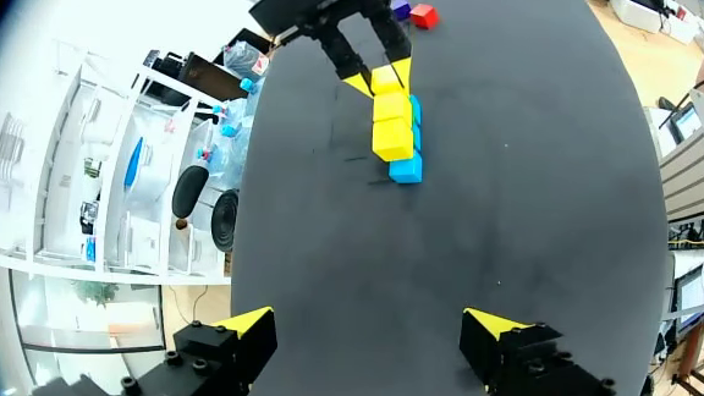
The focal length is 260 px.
(1) After a quarter turn clockwise of the image, which of the small red cube seen at <423, 14> or the yellow cube seen at <394, 139> lies closer to the left edge?
Solution: the yellow cube
(2) Which of the small red cube seen at <423, 14> or the yellow cube seen at <394, 139> survives longer if the picture is cropped downward from its top?
Solution: the yellow cube
